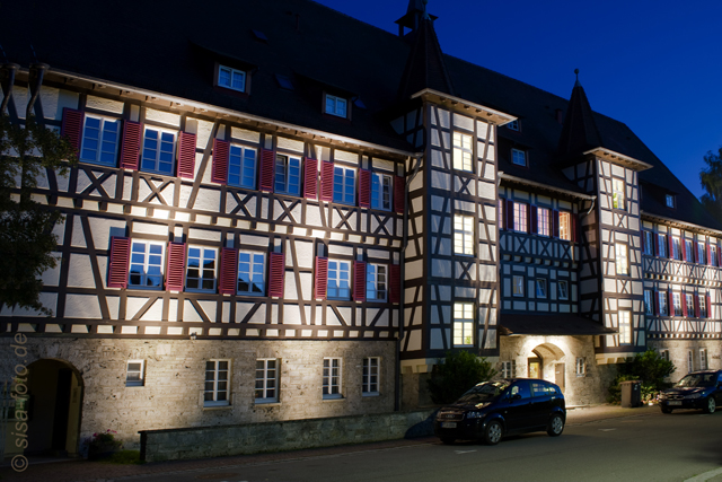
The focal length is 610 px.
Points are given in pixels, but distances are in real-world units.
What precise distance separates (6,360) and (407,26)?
82.1 feet

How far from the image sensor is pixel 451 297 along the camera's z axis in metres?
20.2

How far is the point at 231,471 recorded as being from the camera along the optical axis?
38.5ft

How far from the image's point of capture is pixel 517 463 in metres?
11.7

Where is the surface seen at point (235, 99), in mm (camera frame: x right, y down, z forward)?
(-3658, -4100, 17875)

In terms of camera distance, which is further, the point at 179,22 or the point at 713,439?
the point at 179,22

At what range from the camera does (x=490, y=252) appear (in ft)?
70.9

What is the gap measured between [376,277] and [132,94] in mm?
9134

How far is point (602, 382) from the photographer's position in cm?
2641

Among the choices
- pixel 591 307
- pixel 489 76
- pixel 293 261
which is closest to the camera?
pixel 293 261

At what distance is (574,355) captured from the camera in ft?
83.5

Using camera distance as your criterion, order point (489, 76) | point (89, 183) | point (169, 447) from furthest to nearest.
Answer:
point (489, 76), point (89, 183), point (169, 447)

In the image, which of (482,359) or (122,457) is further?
(482,359)

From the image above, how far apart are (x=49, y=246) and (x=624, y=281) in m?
23.7

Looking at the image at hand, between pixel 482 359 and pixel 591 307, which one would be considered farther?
pixel 591 307

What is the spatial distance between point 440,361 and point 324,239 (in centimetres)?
531

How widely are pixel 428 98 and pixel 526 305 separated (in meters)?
9.46

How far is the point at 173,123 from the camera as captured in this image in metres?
16.5

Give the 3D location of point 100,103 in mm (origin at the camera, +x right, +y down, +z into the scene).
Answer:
(-6553, -3469, 15492)

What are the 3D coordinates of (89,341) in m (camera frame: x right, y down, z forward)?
(-6.45, 2.39, 14.62)

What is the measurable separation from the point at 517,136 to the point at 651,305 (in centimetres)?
1150

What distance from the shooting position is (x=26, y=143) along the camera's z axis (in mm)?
11094

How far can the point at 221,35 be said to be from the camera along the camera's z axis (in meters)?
20.3
